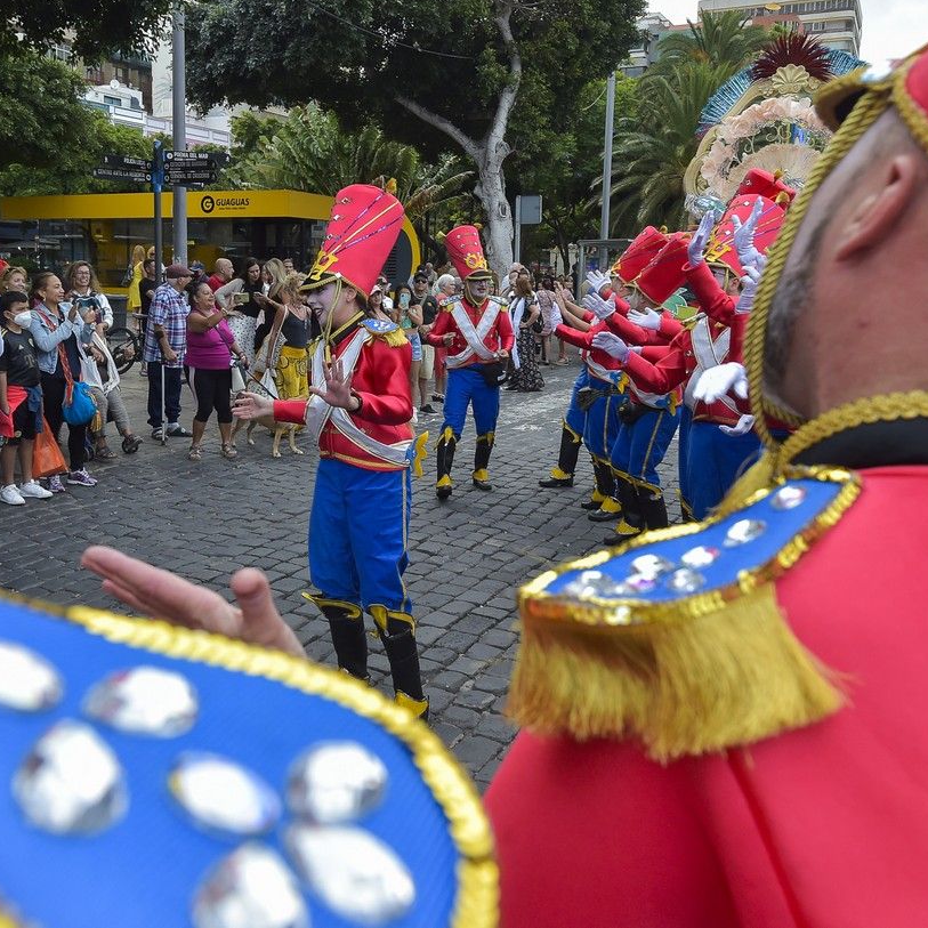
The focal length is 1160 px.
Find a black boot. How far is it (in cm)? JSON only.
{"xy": [403, 660], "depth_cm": 412.2}
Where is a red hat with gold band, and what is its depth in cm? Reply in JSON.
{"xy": [357, 237], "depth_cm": 432.7}
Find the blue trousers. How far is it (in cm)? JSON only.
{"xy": [361, 534], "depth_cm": 412.5}
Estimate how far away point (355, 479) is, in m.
4.132
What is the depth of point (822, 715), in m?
1.537
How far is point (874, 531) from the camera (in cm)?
160.7
